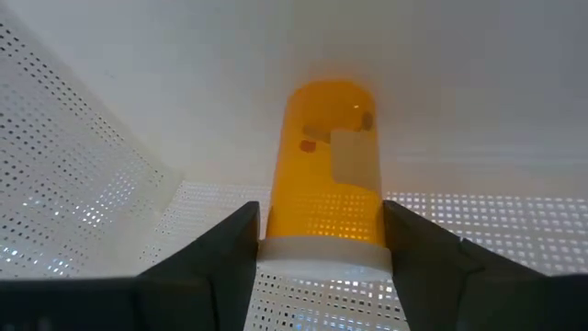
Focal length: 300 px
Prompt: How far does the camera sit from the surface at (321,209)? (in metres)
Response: 0.087 m

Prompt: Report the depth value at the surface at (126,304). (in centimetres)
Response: 3.5 cm

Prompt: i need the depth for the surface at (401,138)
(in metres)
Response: 0.144 m

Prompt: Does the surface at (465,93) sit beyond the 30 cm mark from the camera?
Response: No

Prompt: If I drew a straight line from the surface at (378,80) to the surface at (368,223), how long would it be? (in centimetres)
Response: 6.1 cm

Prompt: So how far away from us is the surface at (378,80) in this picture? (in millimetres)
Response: 119 mm

